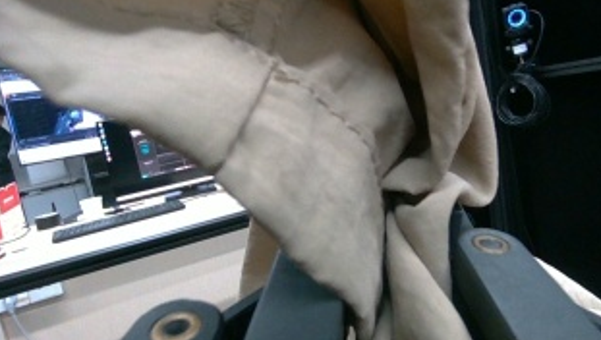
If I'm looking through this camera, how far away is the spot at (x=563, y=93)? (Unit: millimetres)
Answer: 1183 millimetres
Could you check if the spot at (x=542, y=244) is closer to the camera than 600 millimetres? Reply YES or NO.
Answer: NO
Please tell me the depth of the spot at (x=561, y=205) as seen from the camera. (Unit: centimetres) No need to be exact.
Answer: 127 centimetres
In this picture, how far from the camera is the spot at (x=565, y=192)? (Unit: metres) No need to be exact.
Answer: 1.25 metres
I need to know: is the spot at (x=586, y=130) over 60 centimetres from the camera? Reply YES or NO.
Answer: YES
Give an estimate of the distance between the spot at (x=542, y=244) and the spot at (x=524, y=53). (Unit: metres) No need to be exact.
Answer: 0.65 metres
